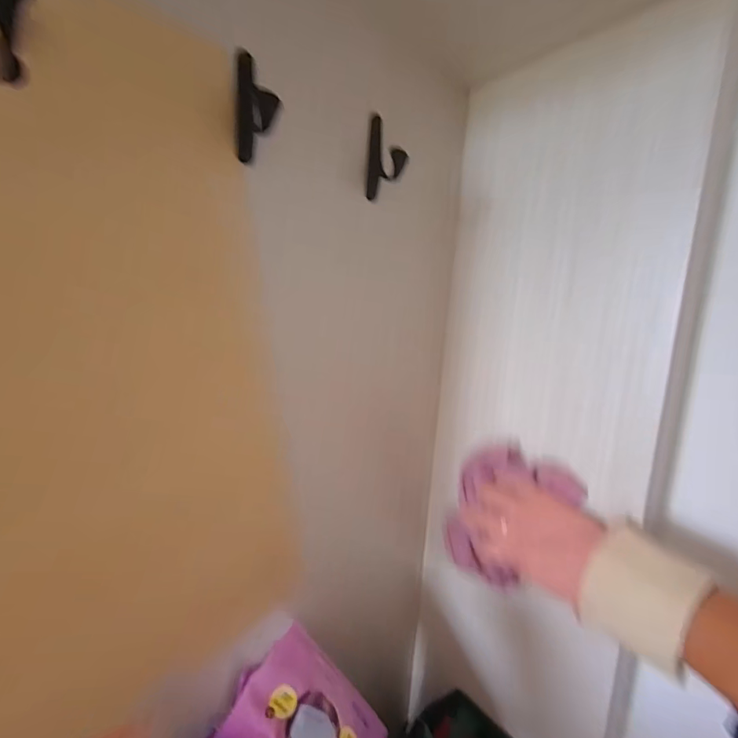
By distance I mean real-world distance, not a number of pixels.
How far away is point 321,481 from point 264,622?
0.547 feet

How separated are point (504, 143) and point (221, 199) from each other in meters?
0.324

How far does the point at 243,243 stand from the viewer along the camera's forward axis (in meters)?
0.475

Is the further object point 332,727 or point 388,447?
point 388,447

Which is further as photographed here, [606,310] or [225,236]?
[225,236]

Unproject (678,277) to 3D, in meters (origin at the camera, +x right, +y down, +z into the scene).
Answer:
(0.259, -0.077, 0.333)

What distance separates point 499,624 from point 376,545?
17.1cm

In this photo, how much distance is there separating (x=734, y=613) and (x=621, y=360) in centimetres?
20.1

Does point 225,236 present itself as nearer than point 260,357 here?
Yes

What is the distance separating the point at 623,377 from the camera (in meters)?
0.368

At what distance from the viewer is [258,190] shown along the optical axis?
1.530 feet

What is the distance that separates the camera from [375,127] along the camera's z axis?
40.9cm

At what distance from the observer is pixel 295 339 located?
525 millimetres

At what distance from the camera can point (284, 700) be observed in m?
0.372

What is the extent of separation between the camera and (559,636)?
0.416 meters

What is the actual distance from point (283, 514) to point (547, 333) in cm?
37.4

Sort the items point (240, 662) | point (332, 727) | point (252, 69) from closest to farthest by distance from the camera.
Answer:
point (252, 69), point (332, 727), point (240, 662)

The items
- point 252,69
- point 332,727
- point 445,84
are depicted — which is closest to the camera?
point 252,69

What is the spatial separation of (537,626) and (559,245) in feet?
1.342

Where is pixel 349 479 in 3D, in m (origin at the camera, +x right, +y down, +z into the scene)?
(-0.027, 0.147, 0.531)

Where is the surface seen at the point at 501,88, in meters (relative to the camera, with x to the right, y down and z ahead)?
(0.148, -0.315, 0.446)

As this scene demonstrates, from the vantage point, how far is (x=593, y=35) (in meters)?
0.380

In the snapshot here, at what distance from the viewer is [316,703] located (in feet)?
1.247
